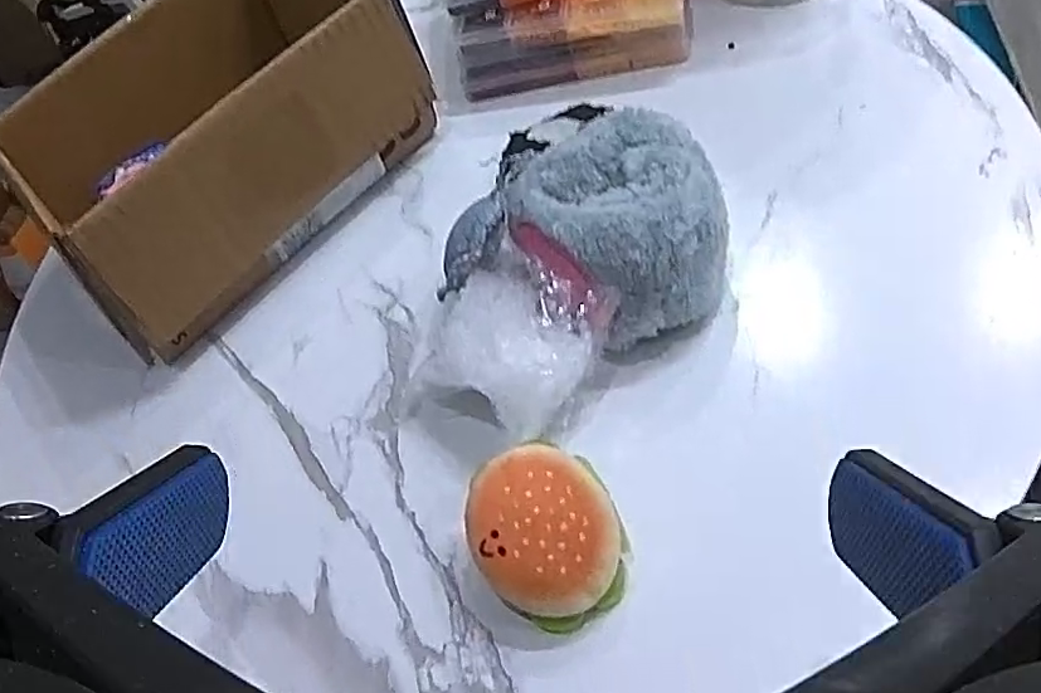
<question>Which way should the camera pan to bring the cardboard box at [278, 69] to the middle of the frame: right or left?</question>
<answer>left</answer>
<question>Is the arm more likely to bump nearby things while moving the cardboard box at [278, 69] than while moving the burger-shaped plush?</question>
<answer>yes</answer>
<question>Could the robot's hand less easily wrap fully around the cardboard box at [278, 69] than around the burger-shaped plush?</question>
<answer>yes</answer>
